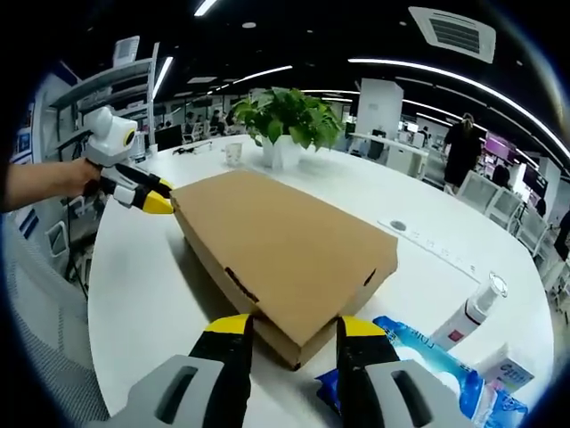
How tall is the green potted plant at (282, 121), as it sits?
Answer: Approx. 261 mm
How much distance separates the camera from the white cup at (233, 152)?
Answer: Approx. 653 mm
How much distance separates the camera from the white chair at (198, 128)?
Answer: Approx. 4694 mm
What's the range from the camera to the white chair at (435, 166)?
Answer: Approx. 2121 mm
